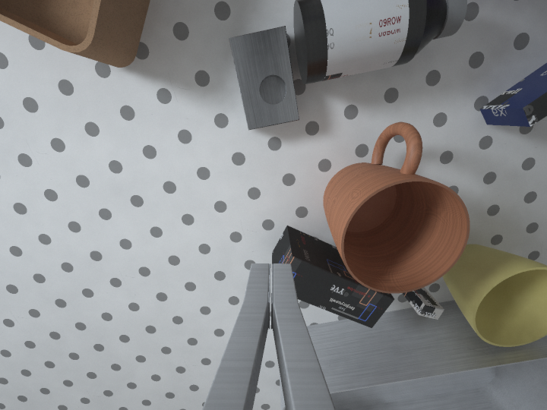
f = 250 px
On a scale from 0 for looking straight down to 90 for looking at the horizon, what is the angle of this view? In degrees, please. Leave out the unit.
20
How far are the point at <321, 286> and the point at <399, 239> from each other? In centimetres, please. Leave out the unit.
9.1
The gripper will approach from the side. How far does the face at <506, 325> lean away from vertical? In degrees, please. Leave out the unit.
11
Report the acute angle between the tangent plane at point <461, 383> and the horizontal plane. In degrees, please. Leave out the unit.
0
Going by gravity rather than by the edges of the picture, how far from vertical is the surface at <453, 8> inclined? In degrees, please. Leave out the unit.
89
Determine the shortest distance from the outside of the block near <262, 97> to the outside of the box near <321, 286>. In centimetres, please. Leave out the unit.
10.8
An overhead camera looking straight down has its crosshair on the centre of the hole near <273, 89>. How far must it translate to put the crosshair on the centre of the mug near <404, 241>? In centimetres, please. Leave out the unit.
14.2
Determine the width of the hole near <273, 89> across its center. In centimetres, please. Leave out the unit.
2.3
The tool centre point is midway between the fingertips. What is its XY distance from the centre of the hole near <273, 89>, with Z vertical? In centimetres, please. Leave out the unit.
10.3
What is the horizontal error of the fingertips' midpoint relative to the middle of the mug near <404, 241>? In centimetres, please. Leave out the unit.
9.7
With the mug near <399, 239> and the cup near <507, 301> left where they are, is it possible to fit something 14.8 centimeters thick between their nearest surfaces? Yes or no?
no
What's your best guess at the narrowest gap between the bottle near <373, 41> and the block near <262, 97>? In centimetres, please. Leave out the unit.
0.8
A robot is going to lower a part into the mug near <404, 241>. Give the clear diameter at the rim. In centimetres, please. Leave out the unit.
8.9
